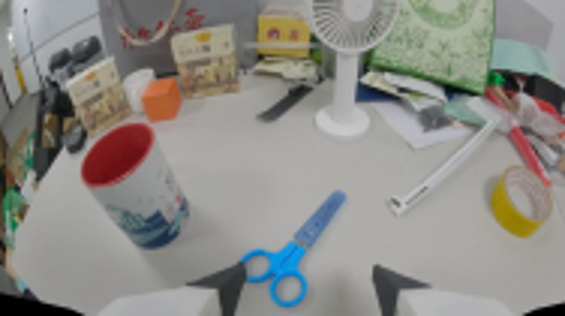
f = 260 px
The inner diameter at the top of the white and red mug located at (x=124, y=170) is 8 centimeters.
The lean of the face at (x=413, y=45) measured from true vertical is 22 deg.
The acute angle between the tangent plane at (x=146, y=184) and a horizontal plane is 87 deg.
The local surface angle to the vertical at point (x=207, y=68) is 2 deg.
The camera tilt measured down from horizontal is 44 deg.
